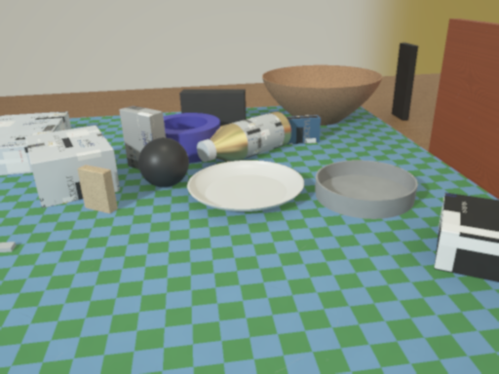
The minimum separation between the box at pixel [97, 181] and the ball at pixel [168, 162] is 50 mm.
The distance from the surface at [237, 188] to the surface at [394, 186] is 205 mm.
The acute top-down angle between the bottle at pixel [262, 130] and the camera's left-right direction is 41°.
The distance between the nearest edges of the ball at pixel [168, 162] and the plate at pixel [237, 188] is 10 mm.
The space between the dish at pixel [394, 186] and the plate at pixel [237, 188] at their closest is 15 mm.
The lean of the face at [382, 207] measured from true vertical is 1°.
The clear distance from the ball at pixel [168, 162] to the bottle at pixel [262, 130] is 36 mm.
